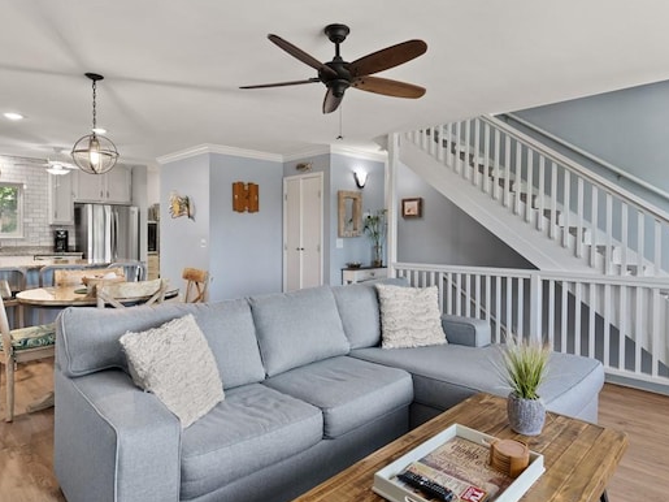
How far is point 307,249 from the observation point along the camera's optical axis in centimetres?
630

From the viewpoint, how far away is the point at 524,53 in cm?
276

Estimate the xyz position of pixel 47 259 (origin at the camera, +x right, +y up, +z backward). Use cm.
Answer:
(-351, -10, -539)

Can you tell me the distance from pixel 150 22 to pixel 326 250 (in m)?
3.92

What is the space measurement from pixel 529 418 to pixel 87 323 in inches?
76.5

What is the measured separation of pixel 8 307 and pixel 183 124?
254cm

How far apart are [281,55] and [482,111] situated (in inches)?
86.8

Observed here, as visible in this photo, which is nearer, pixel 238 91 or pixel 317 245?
pixel 238 91

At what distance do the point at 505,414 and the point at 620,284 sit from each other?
2276mm

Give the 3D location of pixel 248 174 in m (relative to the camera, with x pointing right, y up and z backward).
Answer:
(-1.25, 1.12, -6.30)

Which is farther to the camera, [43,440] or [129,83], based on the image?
[129,83]

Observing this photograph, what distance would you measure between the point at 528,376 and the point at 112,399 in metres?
1.61

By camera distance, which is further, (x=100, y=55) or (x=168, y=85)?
(x=168, y=85)

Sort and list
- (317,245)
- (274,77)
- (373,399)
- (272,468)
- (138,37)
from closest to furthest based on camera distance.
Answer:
(272,468), (373,399), (138,37), (274,77), (317,245)

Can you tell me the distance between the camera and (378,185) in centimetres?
670

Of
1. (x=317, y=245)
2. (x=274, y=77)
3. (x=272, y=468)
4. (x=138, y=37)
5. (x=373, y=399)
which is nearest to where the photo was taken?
(x=272, y=468)

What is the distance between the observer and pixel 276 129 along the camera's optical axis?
492 cm

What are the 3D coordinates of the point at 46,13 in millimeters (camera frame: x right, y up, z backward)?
(-1555, 1283, -2358)

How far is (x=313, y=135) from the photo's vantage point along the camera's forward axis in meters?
5.23

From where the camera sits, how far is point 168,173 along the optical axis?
675cm

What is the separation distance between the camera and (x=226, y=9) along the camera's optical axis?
2.28m

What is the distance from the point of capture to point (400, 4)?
2189mm

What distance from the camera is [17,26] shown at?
99.0 inches
